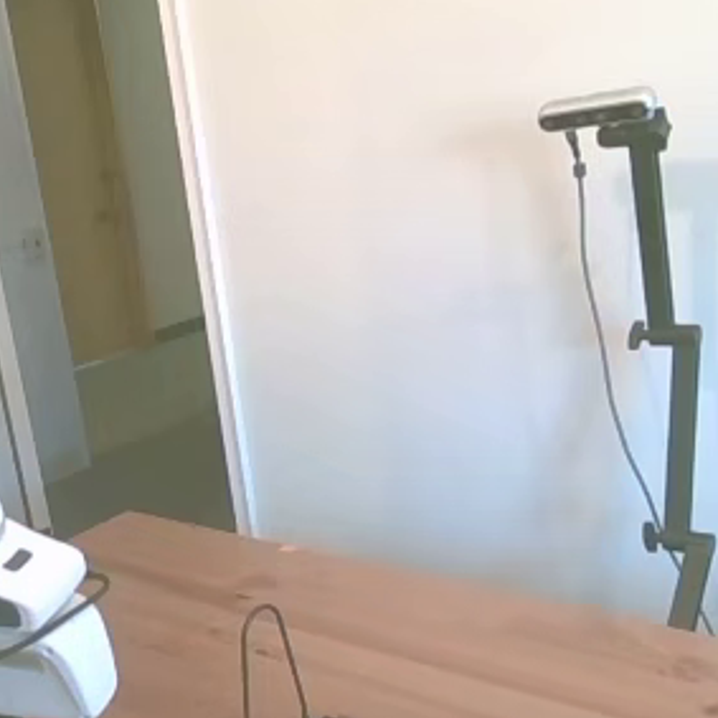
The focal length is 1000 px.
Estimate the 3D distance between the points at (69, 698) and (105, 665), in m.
0.029
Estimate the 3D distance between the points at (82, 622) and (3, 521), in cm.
8.0
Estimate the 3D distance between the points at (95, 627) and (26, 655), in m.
0.045
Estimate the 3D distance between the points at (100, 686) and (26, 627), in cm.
6.7
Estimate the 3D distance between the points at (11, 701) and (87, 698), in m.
0.058
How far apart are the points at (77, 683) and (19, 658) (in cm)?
4.3
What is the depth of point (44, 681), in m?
0.619
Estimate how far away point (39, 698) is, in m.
0.626
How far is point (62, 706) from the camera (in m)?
0.623
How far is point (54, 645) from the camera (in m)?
0.595
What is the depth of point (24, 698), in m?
0.630
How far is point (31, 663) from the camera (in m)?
0.619
